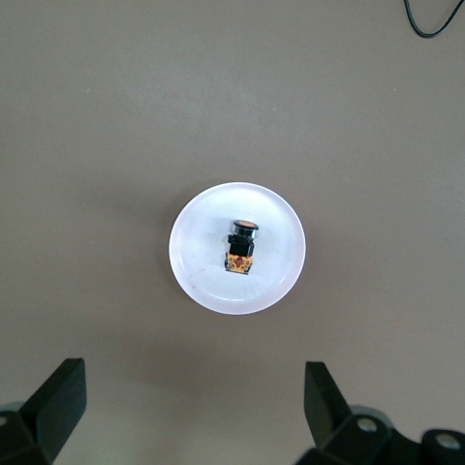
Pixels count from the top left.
the white plate near (202,227) how wide
[mm] Answer in JSON.
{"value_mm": 187}

How far does the camera sit from the white plate near (202,227)? [mm] Answer in JSON.
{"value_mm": 513}

